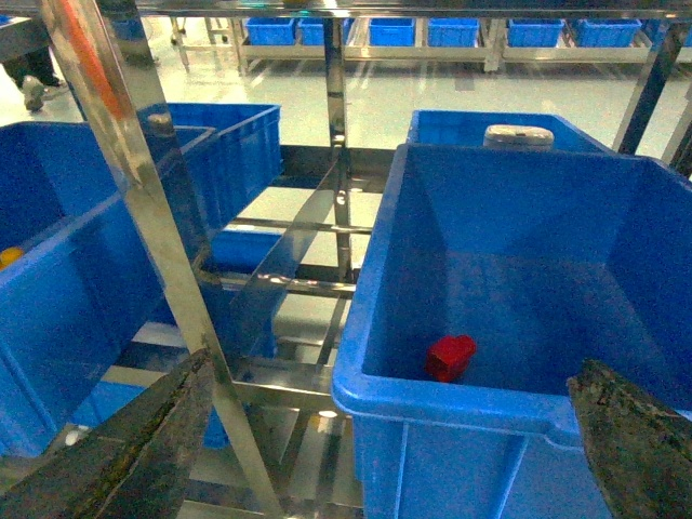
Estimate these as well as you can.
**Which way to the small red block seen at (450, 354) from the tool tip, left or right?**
Right, I think.

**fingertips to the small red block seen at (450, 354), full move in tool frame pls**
The gripper should go 9.0 cm to the right, 23.8 cm down and 27.4 cm forward.

